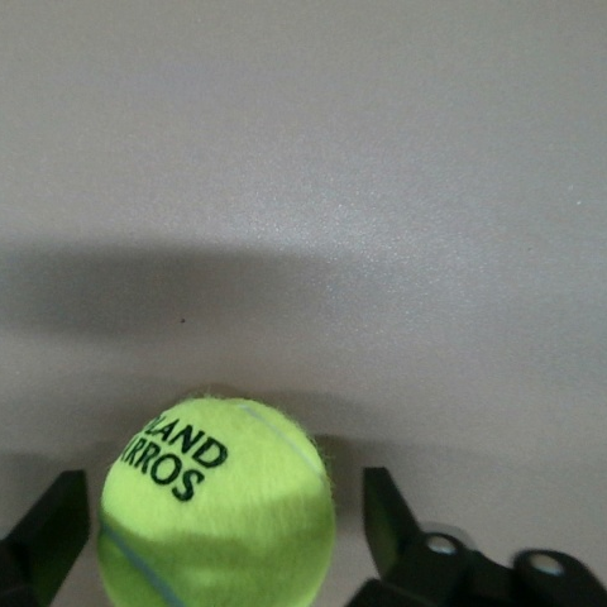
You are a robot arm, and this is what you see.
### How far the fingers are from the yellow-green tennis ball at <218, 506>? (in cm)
5.3 cm.

